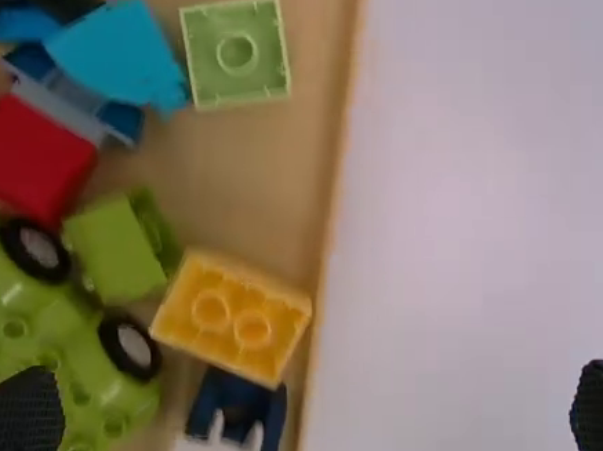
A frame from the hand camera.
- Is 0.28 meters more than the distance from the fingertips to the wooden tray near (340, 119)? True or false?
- true
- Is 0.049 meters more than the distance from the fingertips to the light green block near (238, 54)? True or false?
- false
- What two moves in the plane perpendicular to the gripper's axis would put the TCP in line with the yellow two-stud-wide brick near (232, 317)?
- 0.030 meters left, then 0.048 meters down
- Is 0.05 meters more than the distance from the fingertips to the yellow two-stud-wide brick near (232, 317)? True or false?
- false
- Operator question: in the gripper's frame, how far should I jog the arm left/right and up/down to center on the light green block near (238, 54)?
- 0.026 meters left, then 0.038 meters up
